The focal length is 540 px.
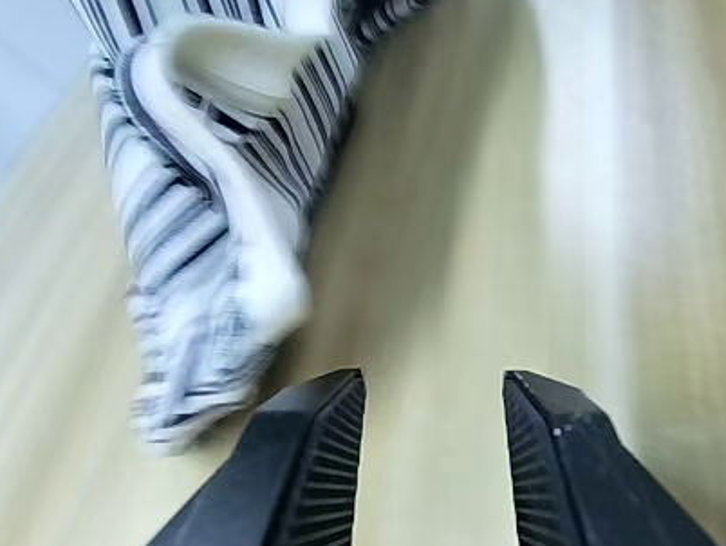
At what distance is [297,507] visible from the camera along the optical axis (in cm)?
6.0

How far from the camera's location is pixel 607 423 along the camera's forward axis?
65 mm

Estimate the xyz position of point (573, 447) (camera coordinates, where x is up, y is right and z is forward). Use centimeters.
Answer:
(-2.1, 2.5, 6.1)

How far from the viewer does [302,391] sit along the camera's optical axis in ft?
0.269

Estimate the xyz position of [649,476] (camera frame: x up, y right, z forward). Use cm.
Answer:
(-2.4, 3.4, 5.8)

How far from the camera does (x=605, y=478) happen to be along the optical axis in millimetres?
57

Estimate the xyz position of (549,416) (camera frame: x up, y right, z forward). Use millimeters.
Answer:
(-19, 24, 67)

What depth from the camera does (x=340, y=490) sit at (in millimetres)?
73

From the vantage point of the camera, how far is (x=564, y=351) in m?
0.138

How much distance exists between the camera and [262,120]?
0.204 meters

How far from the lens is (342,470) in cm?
7.4

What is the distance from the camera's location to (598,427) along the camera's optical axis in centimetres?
6.4

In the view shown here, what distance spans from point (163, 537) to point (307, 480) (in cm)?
1.6
